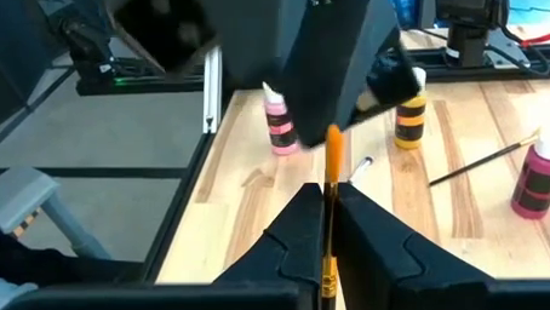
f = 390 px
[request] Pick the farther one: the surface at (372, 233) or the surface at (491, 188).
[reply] the surface at (491, 188)
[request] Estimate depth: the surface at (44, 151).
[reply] about 203.7cm
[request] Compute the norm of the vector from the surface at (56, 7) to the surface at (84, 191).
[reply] about 132.9cm
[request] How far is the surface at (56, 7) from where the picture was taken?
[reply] about 59.5cm
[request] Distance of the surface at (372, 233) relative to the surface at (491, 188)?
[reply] about 40.1cm
